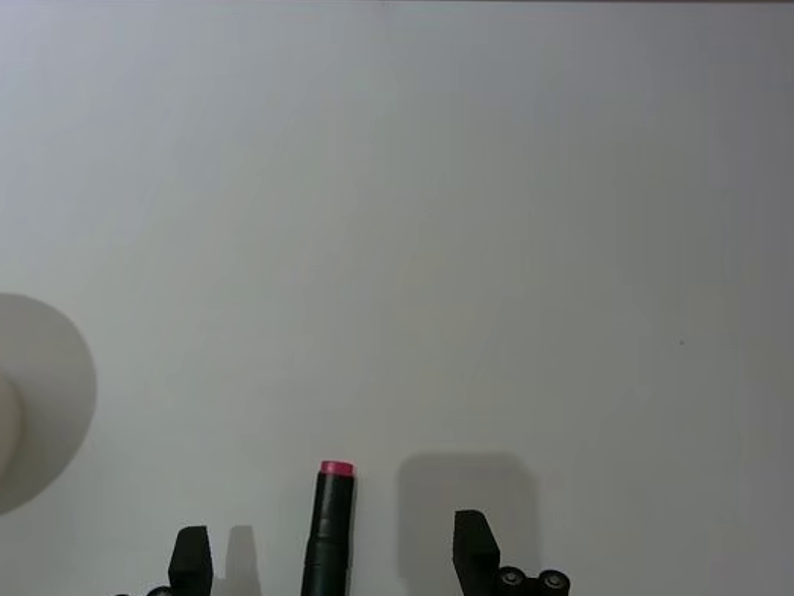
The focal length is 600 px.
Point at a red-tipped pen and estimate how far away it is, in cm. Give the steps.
Location: (328, 522)
Edges: (305, 560), (351, 565)
Apparent span = sqrt((351 - 305)**2 + (565 - 560)**2) = 46 px
Actual span ~ 1.7 cm
Depth = focal length * actual span / apparent span = 600 * 1.7 / 46 = 22.2 cm
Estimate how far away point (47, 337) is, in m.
0.256
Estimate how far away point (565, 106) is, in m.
0.307
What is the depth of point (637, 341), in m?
0.265
